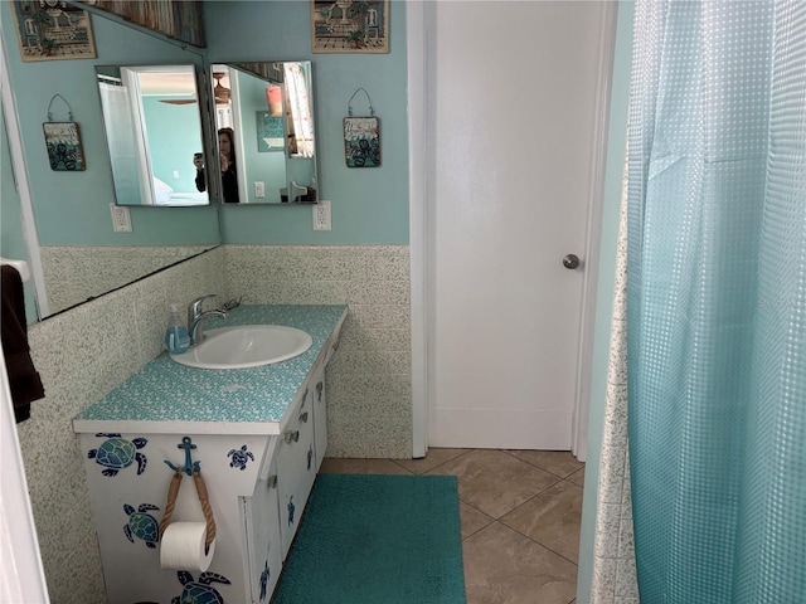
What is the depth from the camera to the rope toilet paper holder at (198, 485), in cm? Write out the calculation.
Opposite edges: (184, 436), (206, 553)
True span parallel to the image plane ≈ 31.3 cm
Apparent span = √((206 − 184)² + (553 − 436)²) = 119 px
Focal length ≈ 570 px
Distance = focal length × true span ÷ apparent span = 570 × 31.3 ÷ 119 = 149.9 cm
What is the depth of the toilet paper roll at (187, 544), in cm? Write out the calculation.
Opposite edges: (159, 546), (215, 546)
True span parallel to the image plane ≈ 14.1 cm
Apparent span = 215 − 159 = 56 px
Distance = focal length × true span ÷ apparent span = 570 × 14.1 ÷ 56 = 143.5 cm
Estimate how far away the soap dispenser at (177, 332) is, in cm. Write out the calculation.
Opposite edges: (172, 304), (178, 354)
True span parallel to the image plane ≈ 16.9 cm
Apparent span = √((178 − 172)² + (354 − 304)²) = 50 px
Distance = focal length × true span ÷ apparent span = 570 × 16.9 ÷ 50 = 192.7 cm
